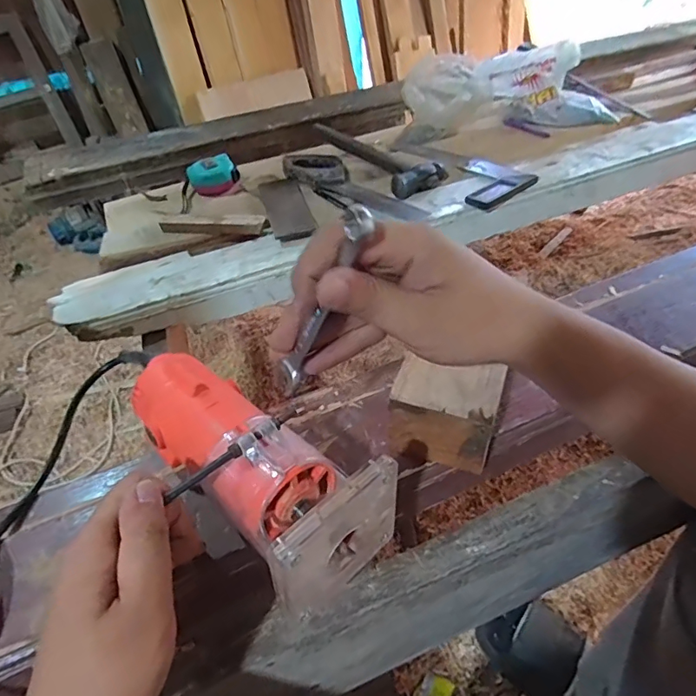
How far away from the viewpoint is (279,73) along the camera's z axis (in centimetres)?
177.2

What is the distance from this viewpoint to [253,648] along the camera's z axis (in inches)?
12.92

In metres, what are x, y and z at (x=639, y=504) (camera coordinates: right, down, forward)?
(0.279, 0.150, 0.463)

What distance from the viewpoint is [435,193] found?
74.1 centimetres

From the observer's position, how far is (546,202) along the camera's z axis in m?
0.726

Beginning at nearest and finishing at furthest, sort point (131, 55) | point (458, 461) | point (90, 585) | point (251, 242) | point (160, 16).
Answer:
1. point (90, 585)
2. point (458, 461)
3. point (251, 242)
4. point (160, 16)
5. point (131, 55)

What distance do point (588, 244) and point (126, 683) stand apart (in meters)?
1.355

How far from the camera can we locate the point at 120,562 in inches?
9.46

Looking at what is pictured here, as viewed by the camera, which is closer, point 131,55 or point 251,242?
point 251,242

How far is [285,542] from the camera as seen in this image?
0.795 ft

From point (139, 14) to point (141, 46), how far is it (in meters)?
0.095

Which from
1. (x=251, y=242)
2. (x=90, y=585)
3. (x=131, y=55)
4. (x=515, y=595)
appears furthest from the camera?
(x=131, y=55)

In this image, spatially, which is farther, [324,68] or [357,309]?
[324,68]

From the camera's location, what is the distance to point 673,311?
459 mm

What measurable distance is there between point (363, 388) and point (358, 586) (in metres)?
0.161

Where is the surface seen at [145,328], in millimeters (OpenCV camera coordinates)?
(-246, -24, 585)

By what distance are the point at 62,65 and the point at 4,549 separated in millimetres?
2101

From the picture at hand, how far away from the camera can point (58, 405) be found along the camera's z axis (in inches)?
46.95

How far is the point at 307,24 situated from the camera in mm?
1698

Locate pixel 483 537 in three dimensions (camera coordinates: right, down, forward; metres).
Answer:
(0.104, 0.145, 0.369)

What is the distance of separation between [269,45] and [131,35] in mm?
480

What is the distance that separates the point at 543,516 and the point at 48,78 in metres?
2.192

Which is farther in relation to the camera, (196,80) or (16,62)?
(16,62)
